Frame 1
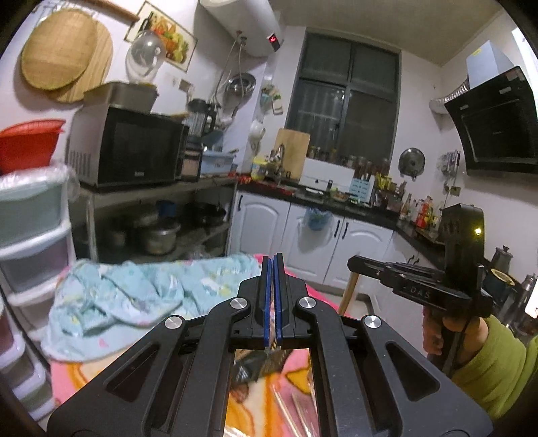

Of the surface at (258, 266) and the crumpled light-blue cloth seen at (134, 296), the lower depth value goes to the crumpled light-blue cloth seen at (134, 296).
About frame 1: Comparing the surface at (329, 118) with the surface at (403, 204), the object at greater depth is the surface at (329, 118).
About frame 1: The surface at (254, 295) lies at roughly 0.09 m from the camera.
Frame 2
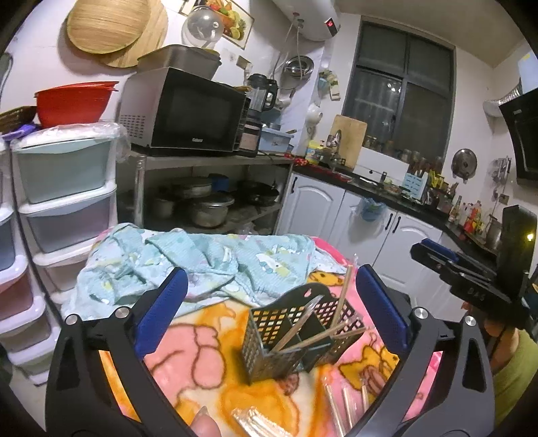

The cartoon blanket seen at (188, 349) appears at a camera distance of 0.27 m.
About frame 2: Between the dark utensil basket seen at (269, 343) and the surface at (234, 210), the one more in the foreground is the dark utensil basket seen at (269, 343).
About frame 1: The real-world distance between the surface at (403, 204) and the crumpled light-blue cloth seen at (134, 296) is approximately 2.10 m.
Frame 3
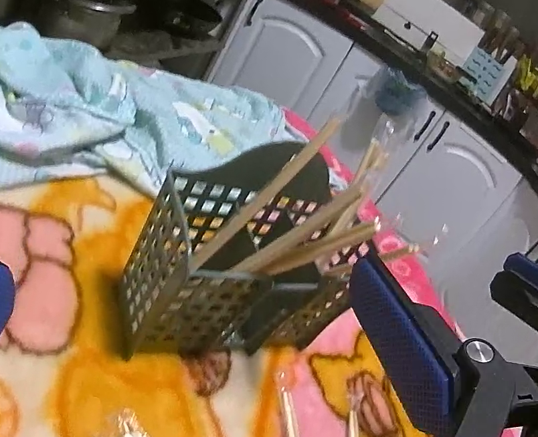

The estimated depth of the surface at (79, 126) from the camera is 0.36 m.
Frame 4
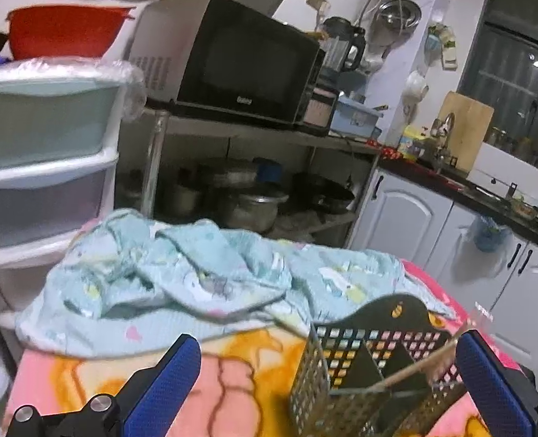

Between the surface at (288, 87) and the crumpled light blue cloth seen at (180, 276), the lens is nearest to the crumpled light blue cloth seen at (180, 276).
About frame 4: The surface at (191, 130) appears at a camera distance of 0.64 m.
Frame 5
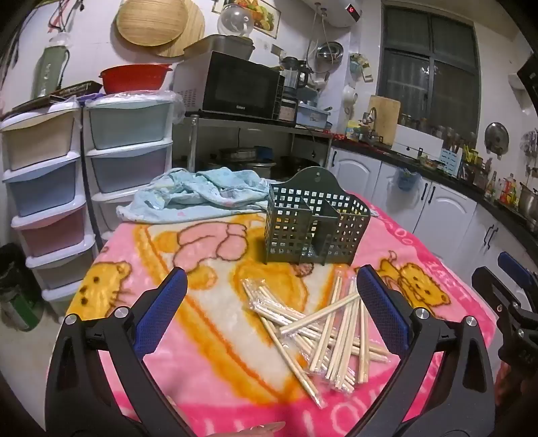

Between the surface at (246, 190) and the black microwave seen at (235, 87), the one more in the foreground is the surface at (246, 190).
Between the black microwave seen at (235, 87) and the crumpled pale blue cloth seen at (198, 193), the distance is 0.53 m.
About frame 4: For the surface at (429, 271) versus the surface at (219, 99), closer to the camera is the surface at (219, 99).
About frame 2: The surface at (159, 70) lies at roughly 0.46 m from the camera.
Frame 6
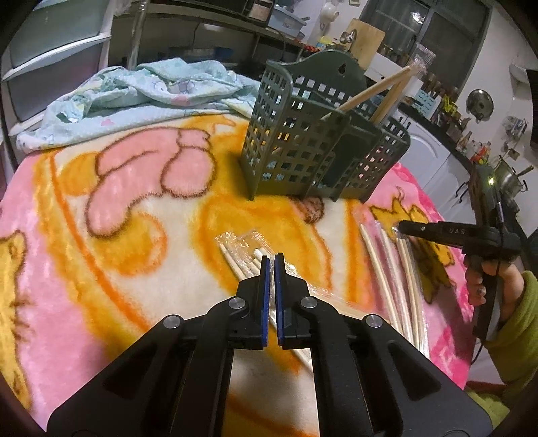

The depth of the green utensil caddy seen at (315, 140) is 0.17 m.
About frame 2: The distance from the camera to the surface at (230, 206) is 1.28 m.
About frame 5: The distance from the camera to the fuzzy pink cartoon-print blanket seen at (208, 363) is 0.17 m.
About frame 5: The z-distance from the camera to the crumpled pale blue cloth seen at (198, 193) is 0.50 m.
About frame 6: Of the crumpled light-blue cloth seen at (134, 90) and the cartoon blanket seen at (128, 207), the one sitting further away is the crumpled light-blue cloth.
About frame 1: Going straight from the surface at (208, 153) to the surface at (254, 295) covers 1.19 m.
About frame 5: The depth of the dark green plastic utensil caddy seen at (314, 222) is 0.34 m.
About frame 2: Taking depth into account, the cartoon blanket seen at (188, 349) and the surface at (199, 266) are 0.18 m apart.
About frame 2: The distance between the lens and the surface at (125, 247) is 0.43 m.
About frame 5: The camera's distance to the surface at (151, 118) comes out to 0.58 m.
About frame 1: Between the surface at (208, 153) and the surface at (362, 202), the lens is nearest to the surface at (208, 153).
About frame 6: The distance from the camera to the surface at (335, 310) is 0.07 m.
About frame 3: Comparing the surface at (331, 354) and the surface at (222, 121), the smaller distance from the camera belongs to the surface at (331, 354).
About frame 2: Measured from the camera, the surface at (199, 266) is 0.42 m away.
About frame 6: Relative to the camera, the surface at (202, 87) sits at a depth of 0.29 m.
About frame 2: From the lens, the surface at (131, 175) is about 0.81 m away.
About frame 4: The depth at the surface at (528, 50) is 1.38 m.
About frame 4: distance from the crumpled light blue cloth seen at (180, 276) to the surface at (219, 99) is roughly 0.43 m
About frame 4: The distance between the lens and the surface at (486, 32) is 1.54 m.
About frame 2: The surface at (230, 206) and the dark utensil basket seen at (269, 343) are 1.03 m apart.
